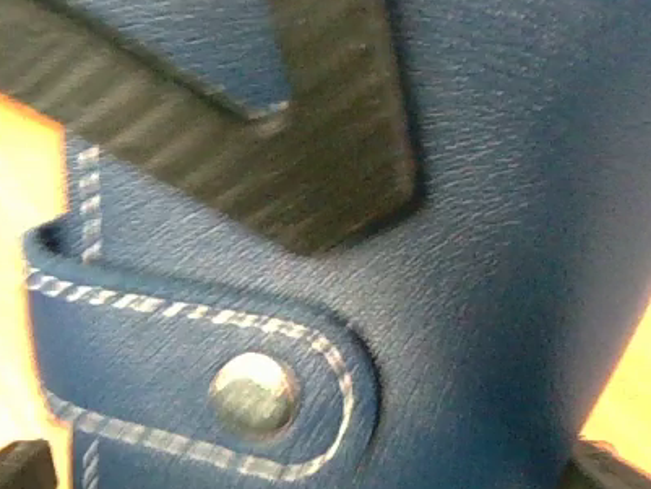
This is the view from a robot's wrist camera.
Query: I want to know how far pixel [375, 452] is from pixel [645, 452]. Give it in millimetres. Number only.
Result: 400
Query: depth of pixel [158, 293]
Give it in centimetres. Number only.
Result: 6.8
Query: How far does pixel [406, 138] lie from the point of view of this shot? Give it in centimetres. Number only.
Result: 6.2
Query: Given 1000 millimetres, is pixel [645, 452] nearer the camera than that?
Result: Yes.
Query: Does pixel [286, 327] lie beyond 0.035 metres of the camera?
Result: Yes.
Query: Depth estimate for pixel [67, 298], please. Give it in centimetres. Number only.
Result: 7.0
